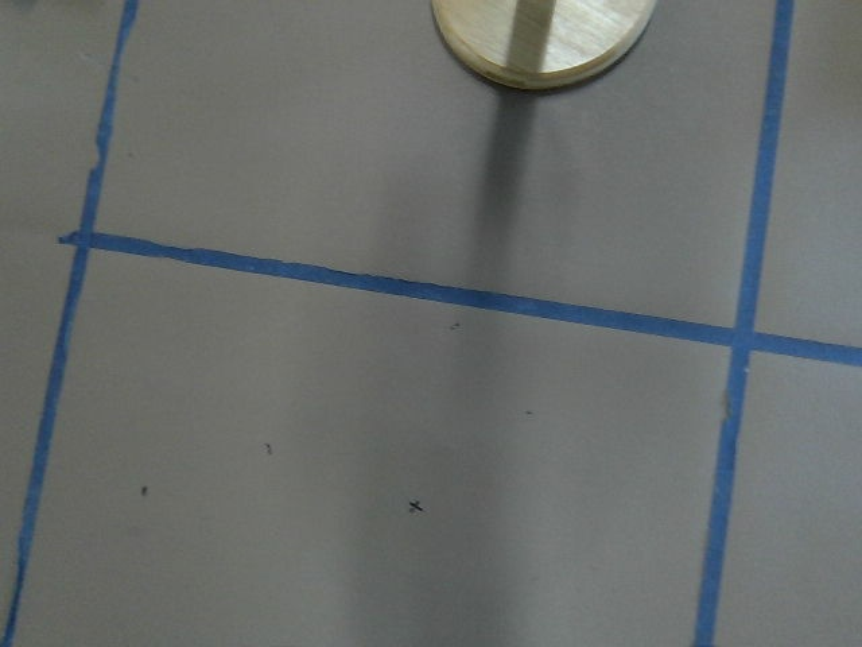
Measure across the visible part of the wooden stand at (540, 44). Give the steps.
True size ≈ 10.7 cm
Opposite edges: (447, 44), (633, 44)
Size in pixels = 633 − 447 = 186 px
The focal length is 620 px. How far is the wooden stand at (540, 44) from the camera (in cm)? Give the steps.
Depth = focal length × true size / size in pixels = 620 × 10.7 / 186 = 35.7 cm
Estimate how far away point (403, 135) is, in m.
0.377
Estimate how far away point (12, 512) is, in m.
0.388
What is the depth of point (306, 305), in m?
0.376
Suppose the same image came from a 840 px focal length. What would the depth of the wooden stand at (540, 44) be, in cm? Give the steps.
Depth = focal length × true size / size in pixels = 840 × 10.7 / 186 = 48.3 cm
